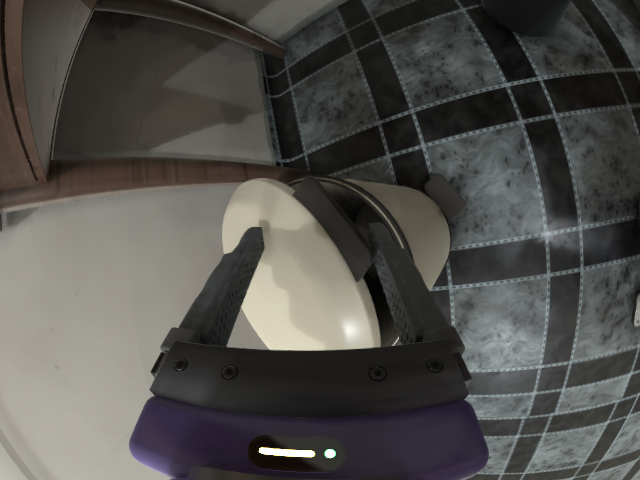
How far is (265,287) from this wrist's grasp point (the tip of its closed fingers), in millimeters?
64

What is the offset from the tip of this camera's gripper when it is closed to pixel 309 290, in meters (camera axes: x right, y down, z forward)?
(-0.004, 0.037, -0.004)

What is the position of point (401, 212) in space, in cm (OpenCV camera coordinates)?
(9.0, -3.0, 26.0)

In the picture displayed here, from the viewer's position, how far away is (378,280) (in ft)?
1.923

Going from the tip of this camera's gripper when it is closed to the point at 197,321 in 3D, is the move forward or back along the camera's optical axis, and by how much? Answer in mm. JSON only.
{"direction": "back", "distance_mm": 86}

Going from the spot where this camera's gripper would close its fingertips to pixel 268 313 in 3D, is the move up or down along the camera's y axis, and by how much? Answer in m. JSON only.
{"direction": "down", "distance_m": 0.067}

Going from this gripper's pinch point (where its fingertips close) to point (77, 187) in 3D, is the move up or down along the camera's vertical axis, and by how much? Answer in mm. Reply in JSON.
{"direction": "up", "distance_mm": 72}

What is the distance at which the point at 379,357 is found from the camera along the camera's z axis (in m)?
0.057

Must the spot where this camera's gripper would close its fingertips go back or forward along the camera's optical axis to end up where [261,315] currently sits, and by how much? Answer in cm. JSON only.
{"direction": "forward", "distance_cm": 5.3}

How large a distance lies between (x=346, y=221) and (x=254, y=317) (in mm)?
159

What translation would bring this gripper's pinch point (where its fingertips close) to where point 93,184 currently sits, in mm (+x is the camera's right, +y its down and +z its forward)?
(-327, -78, 75)

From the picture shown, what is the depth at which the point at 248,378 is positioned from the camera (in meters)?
0.052

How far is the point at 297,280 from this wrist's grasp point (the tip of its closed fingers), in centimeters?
3.4

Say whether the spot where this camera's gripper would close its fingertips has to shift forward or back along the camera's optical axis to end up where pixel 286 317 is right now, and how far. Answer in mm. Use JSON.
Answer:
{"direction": "forward", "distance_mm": 20}

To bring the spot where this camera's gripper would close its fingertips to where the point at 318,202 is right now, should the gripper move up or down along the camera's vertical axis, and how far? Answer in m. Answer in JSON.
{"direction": "up", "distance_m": 0.021}

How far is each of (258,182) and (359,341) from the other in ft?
0.494

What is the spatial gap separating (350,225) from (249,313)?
171 millimetres

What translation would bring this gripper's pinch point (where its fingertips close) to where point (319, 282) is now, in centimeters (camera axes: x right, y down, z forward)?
(0.3, 3.1, -0.9)

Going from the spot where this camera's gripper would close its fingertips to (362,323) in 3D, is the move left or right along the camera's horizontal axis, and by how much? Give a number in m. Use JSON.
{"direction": "right", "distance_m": 0.032}

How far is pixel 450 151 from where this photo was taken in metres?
0.460
